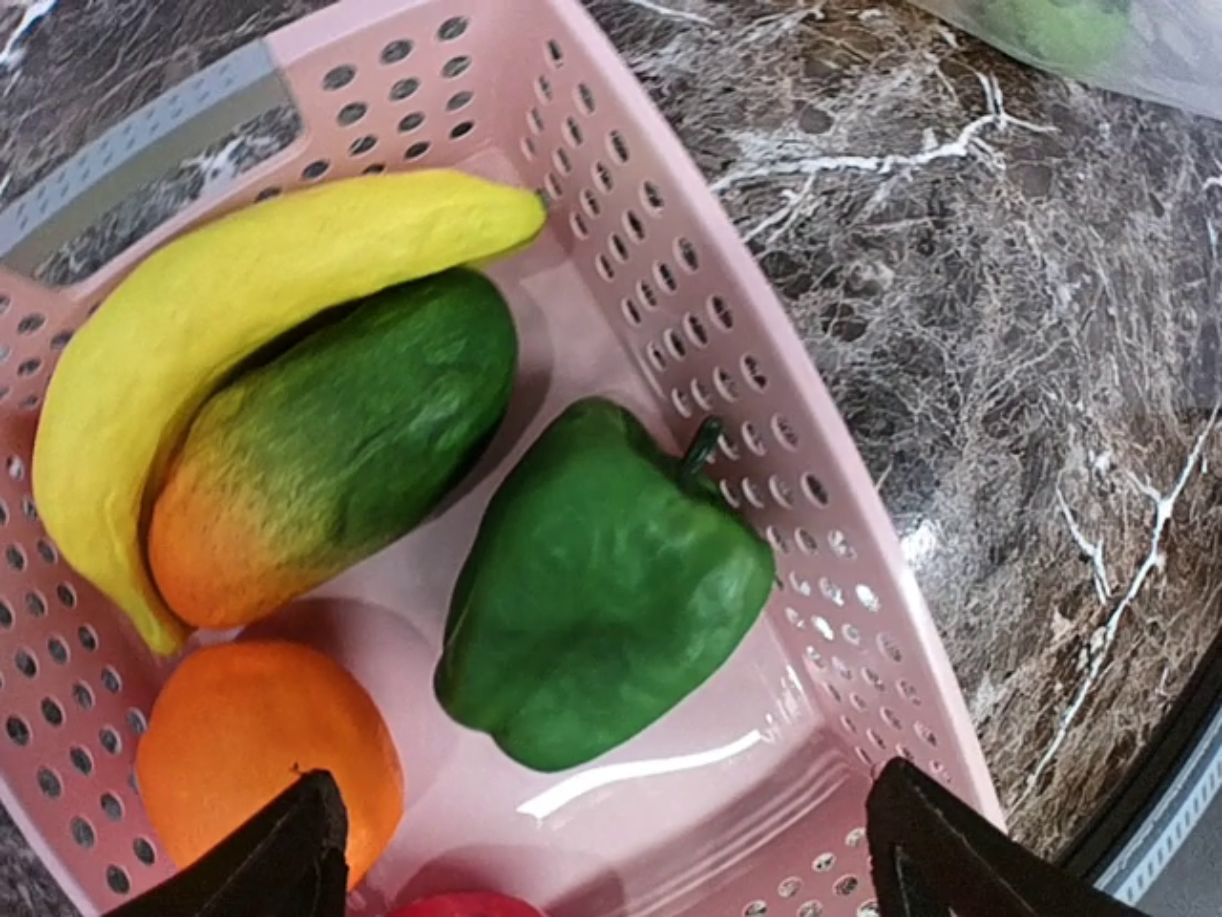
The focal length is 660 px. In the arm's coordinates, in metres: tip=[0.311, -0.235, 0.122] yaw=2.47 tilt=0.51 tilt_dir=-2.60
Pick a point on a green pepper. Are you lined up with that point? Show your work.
Green pepper: at (613, 581)
Where the gripper would land: (565, 709)
Error right in the picture ≈ 0.009 m
Error up in the picture ≈ 0.030 m
Picture right, in the arm's axes = (cos(yaw), sin(yaw)) = (cos(2.47), sin(2.47)) = (-0.783, 0.622)
Picture up, in the arm's axes = (-sin(yaw), cos(yaw)) = (-0.622, -0.783)
Move = error right × picture right + error up × picture up = 0.009 × (-0.783, 0.622) + 0.030 × (-0.622, -0.783) = (-0.026, -0.018) m
Target = tip + move = (0.311, -0.235) + (-0.026, -0.018) = (0.285, -0.253) m
Distance to move = √((-0.026)² + (-0.018)²) = 0.032 m
Lined up (within 0.02 m)? 0.032 ≥ 0.02, so no
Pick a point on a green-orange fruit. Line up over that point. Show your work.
Green-orange fruit: at (316, 459)
Where the gripper would land: (565, 709)
Error right in the picture ≈ -0.055 m
Error up in the picture ≈ 0.058 m
Picture right, in the arm's axes = (cos(yaw), sin(yaw)) = (cos(2.47), sin(2.47)) = (-0.783, 0.622)
Picture up, in the arm's axes = (-sin(yaw), cos(yaw)) = (-0.622, -0.783)
Move = error right × picture right + error up × picture up = -0.055 × (-0.783, 0.622) + 0.058 × (-0.622, -0.783) = (0.007, -0.080) m
Target = tip + move = (0.311, -0.235) + (0.007, -0.080) = (0.318, -0.315) m
Distance to move = √(0.007² + (-0.080)²) = 0.080 m
Lined up before the move (within 0.02 m)? 0.080 ≥ 0.02, so no
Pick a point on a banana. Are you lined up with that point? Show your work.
Banana: at (260, 268)
Where the gripper would land: (565, 709)
Error right in the picture ≈ -0.067 m
Error up in the picture ≈ 0.099 m
Picture right, in the arm's axes = (cos(yaw), sin(yaw)) = (cos(2.47), sin(2.47)) = (-0.783, 0.622)
Picture up, in the arm's axes = (-sin(yaw), cos(yaw)) = (-0.622, -0.783)
Move = error right × picture right + error up × picture up = -0.067 × (-0.783, 0.622) + 0.099 × (-0.622, -0.783) = (-0.009, -0.119) m
Target = tip + move = (0.311, -0.235) + (-0.009, -0.119) = (0.302, -0.354) m
Distance to move = √((-0.009)² + (-0.119)²) = 0.119 m
Lined up (within 0.02 m)? 0.119 ≥ 0.02, so no
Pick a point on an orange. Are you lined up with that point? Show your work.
Orange: at (252, 715)
Where the gripper would land: (565, 709)
Error right in the picture ≈ -0.074 m
Error up in the picture ≈ -0.001 m
Picture right, in the arm's axes = (cos(yaw), sin(yaw)) = (cos(2.47), sin(2.47)) = (-0.783, 0.622)
Picture up, in the arm's axes = (-sin(yaw), cos(yaw)) = (-0.622, -0.783)
Move = error right × picture right + error up × picture up = -0.074 × (-0.783, 0.622) + (-0.001) × (-0.622, -0.783) = (0.059, -0.045) m
Target = tip + move = (0.311, -0.235) + (0.059, -0.045) = (0.370, -0.280) m
Distance to move = √(0.059² + (-0.045)²) = 0.074 m
Lined up (within 0.02 m)? 0.074 ≥ 0.02, so no
